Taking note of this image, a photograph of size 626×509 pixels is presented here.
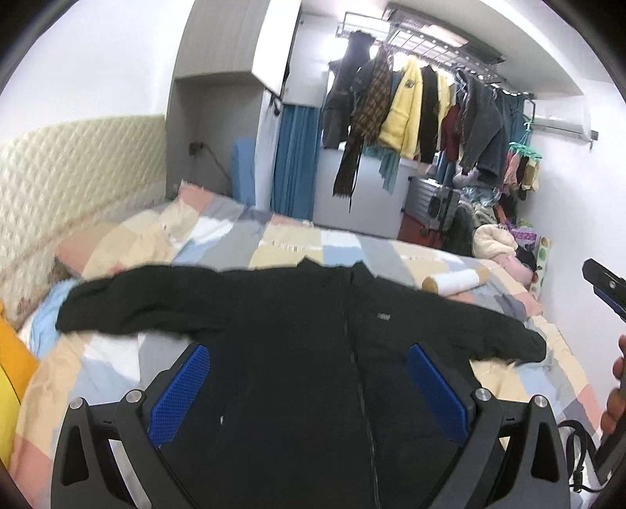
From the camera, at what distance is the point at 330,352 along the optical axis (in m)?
0.432

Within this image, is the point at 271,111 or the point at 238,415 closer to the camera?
the point at 238,415

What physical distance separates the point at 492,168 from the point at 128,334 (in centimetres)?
204.2

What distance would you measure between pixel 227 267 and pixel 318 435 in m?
0.539

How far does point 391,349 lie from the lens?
1.461ft

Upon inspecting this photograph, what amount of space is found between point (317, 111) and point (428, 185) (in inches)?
46.90

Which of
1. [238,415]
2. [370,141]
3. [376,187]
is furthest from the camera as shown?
[376,187]

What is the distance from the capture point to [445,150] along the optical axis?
4.920ft

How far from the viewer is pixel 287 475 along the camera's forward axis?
22.2cm

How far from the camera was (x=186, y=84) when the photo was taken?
0.928 metres

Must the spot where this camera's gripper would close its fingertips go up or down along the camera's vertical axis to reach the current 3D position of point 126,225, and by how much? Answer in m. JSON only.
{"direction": "up", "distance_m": 0.198}

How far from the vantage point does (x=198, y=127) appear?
1259mm

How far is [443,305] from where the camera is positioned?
0.587 metres

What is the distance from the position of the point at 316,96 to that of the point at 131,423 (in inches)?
91.59

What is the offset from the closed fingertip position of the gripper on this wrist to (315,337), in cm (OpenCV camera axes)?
(1.2, 9.1, 33.5)

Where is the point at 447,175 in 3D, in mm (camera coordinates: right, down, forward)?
(1384, -979, 1997)

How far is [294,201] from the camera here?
7.438 ft

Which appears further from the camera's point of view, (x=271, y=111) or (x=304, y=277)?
(x=271, y=111)

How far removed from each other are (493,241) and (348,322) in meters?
1.799

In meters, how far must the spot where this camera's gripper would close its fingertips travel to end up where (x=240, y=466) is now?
0.246

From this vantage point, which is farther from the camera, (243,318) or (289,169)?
(289,169)

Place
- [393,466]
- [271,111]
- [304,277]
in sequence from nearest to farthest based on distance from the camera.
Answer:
[393,466] < [304,277] < [271,111]

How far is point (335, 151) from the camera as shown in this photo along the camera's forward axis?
2.096m

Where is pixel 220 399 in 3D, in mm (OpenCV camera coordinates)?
(-135, 193, 313)

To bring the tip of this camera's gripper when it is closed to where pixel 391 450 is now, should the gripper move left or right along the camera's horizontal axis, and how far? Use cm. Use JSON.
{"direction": "right", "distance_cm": 11.2}

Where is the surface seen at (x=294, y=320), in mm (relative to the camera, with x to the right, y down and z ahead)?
(-32, 98, 502)

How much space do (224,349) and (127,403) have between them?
37.1 centimetres
